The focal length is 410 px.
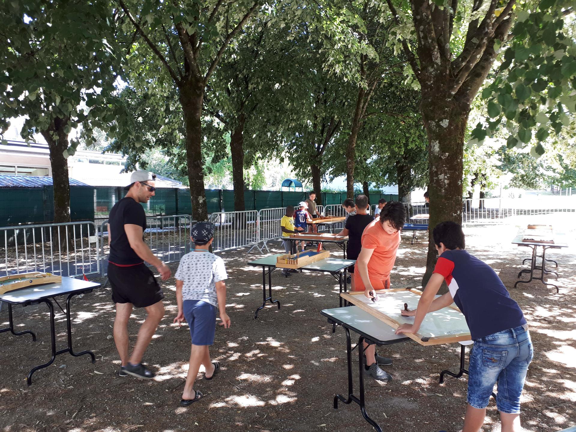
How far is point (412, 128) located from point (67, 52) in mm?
16967

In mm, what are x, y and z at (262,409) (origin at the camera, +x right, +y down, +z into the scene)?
(-226, 1747, 3664)

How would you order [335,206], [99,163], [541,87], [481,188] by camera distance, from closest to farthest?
[541,87]
[335,206]
[481,188]
[99,163]

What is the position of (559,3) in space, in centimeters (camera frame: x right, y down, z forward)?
(168, -131, 251)

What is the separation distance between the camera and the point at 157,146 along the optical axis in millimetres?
23047

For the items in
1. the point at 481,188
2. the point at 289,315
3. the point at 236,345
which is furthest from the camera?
the point at 481,188

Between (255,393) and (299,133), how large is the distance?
1794 cm

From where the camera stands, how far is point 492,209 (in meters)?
30.1

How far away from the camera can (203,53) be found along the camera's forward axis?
768 centimetres

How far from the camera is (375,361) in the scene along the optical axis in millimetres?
4324

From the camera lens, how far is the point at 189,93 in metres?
8.81

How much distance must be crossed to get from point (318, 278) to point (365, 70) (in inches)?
381

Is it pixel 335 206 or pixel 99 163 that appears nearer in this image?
pixel 335 206

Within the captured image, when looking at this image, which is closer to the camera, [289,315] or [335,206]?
[289,315]

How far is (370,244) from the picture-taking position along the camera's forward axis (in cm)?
411

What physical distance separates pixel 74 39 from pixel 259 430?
160 inches

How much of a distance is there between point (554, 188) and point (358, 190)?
47.5m

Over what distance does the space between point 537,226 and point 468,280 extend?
9472 millimetres

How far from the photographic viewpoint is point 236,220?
13461 millimetres

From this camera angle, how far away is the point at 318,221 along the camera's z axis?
13.2 m

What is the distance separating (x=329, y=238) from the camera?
28.5 feet

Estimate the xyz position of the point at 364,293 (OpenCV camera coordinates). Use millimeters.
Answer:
(722, 736, 3861)
